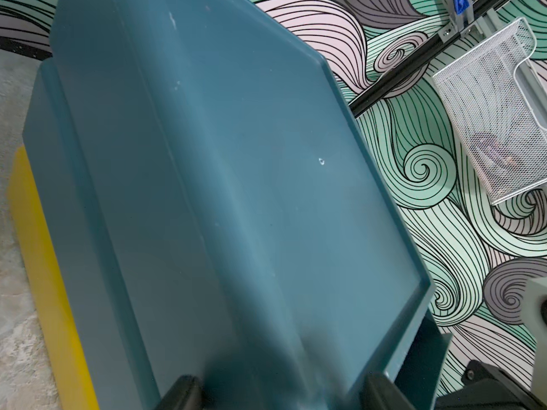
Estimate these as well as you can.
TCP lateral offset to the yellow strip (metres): left: 0.140
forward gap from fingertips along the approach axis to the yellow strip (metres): 0.061
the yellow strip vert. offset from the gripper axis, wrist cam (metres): down: 0.095
